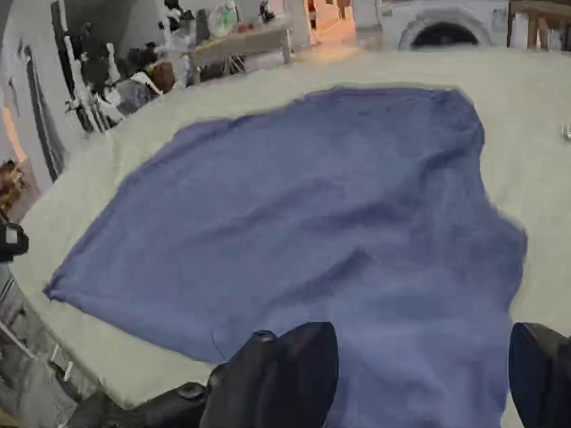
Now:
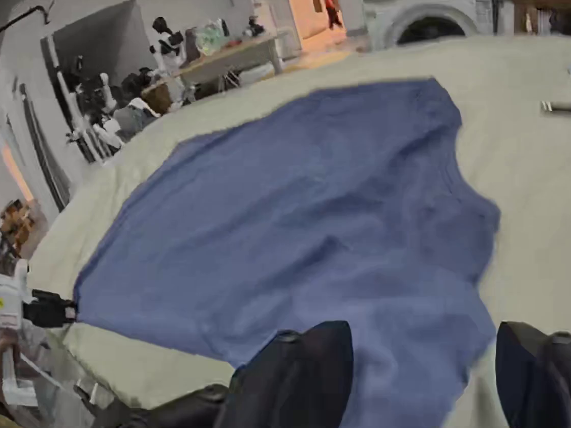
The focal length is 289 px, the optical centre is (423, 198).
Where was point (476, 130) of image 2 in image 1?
[500, 149]
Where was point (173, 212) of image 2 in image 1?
[176, 201]
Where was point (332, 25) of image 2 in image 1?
[341, 19]
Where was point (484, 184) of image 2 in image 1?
[511, 207]
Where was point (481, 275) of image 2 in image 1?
[512, 303]
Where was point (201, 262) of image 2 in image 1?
[209, 260]
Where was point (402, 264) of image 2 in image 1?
[434, 285]
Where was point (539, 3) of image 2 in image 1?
[553, 20]
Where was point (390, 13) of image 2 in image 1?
[407, 14]
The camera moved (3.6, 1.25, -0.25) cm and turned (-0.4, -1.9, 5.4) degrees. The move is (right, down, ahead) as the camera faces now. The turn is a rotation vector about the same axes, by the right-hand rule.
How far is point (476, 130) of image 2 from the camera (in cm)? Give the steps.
Match in image 1: (500, 149)
Lens distortion: small
With the camera's turn undone = (500, 149) rotated by (0.4, 1.9, -5.4) degrees = (505, 139)
Parallax in x = 505 - 476 = 29 px
Pixels from centre = 505 - 423 = 82 px
Depth = (focal length × move right - pixels from centre × move ahead) / parallax = (289 × 3.6 - 82 × (-0.25)) / 29 = (1040.4 - (-20.5)) / 29 = 1060.9 / 29 = 36.6 cm
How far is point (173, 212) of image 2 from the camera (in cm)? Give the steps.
Match in image 1: (176, 201)
Lens distortion: too large to triangulate
Depth ≈ 32.3 cm
